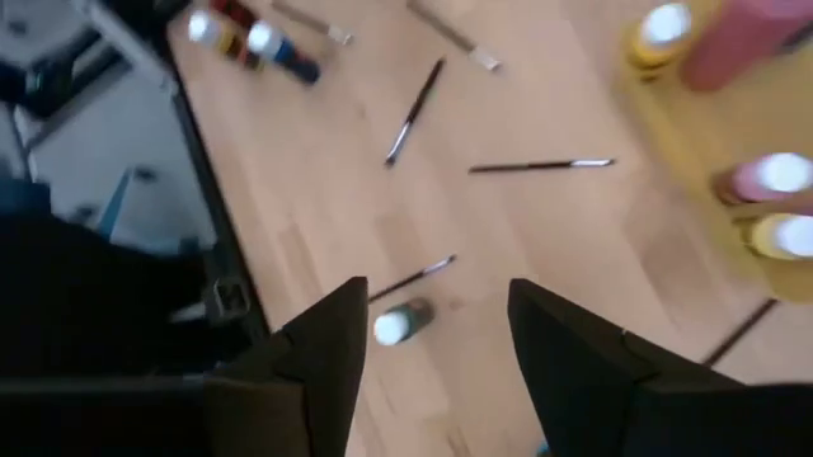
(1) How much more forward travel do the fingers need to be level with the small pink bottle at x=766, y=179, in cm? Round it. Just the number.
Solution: 18
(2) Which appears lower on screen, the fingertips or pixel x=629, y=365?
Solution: pixel x=629, y=365
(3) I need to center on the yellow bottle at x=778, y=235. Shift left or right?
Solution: right
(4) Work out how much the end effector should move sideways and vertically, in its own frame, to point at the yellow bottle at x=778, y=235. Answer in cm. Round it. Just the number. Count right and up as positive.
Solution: [25, -5]
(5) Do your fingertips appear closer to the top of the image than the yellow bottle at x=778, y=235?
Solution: no
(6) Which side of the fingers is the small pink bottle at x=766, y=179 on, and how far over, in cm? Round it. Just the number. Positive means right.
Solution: 23
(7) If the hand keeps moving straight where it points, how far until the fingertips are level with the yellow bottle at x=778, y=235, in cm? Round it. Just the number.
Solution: 16
